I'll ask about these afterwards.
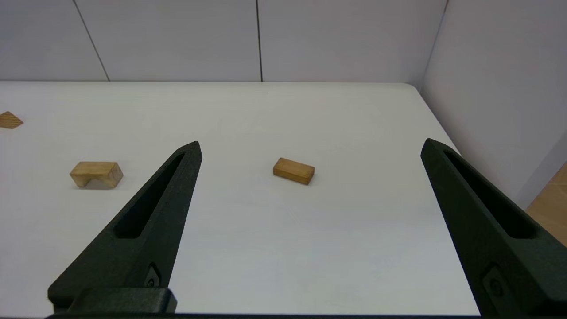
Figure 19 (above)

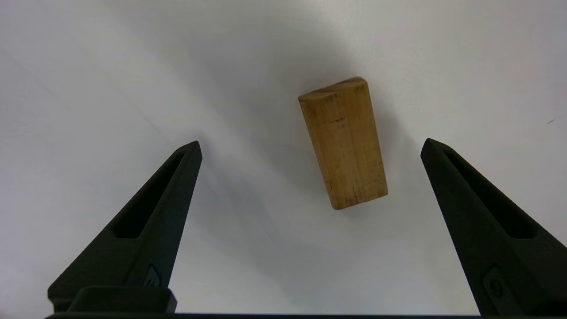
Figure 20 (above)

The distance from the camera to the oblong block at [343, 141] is 12.1cm.
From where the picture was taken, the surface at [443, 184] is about 10.7cm away.
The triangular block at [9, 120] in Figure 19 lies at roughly 58.2cm from the camera.
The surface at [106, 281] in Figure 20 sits 6.4cm from the camera.
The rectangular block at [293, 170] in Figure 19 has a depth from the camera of 43.8cm.
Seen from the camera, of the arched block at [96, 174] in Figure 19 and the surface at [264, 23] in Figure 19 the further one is the surface at [264, 23] in Figure 19.
